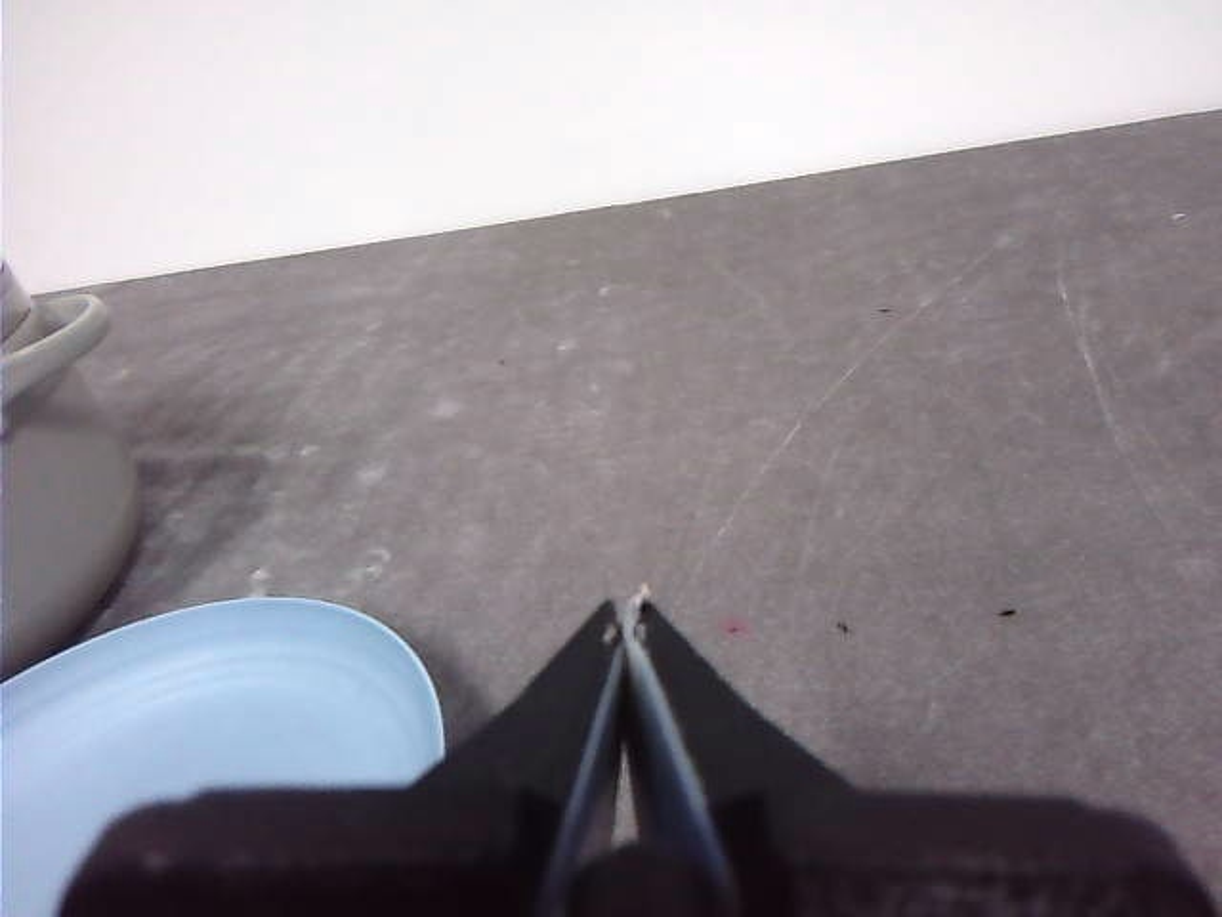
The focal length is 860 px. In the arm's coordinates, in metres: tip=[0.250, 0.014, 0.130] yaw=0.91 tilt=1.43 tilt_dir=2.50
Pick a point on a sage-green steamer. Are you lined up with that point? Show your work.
Sage-green steamer: pixel (54, 488)
Where the gripper would land, going straight down: below the picture
Gap right in the picture ≈ -0.229 m
Gap up in the picture ≈ 0.178 m
Picture right, in the arm's axes = (cos(yaw), sin(yaw)) = (cos(0.91), sin(0.91)) = (0.614, 0.790)
Picture up, in the arm's axes = (-sin(yaw), cos(yaw)) = (-0.790, 0.614)
Move = gap right · picture right + gap up · picture up = -0.229 · (0.614, 0.790) + 0.178 · (-0.790, 0.614) = (-0.281, -0.072) m
Target = tip + move = (0.250, 0.014) + (-0.281, -0.072) = (-0.031, -0.058) m
Length of the move = √((-0.281)² + (-0.072)²) = 0.290 m
Lined up (within 0.02 m)? 0.290 ≥ 0.02, so no
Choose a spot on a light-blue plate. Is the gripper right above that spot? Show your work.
Light-blue plate: pixel (201, 736)
Where the gripper would land, going straight down: below the picture
Gap right in the picture ≈ -0.162 m
Gap up in the picture ≈ 0.106 m
Picture right, in the arm's axes = (cos(yaw), sin(yaw)) = (cos(0.91), sin(0.91)) = (0.614, 0.790)
Picture up, in the arm's axes = (-sin(yaw), cos(yaw)) = (-0.790, 0.614)
Move = gap right · picture right + gap up · picture up = -0.162 · (0.614, 0.790) + 0.106 · (-0.790, 0.614) = (-0.183, -0.063) m
Target = tip + move = (0.250, 0.014) + (-0.183, -0.063) = (0.067, -0.049) m
Length of the move = √((-0.183)² + (-0.063)²) = 0.194 m
Lined up (within 0.02 m)? 0.194 ≥ 0.02, so no
